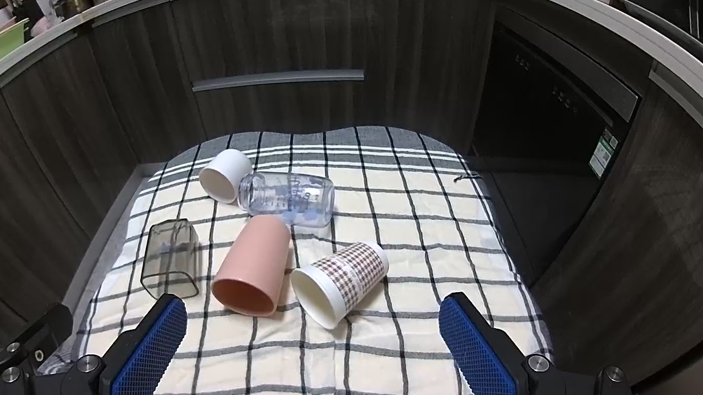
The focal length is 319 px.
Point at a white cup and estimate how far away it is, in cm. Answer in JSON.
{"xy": [226, 174], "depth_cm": 44.8}
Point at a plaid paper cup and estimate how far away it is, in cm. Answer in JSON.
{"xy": [341, 280], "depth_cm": 31.0}
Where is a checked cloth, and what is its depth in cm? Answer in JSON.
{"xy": [308, 393], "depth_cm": 28.3}
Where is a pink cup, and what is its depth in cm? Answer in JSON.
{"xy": [252, 264], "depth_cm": 32.5}
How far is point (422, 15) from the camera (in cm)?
78.2
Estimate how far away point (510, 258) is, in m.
0.372
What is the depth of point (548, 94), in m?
0.537
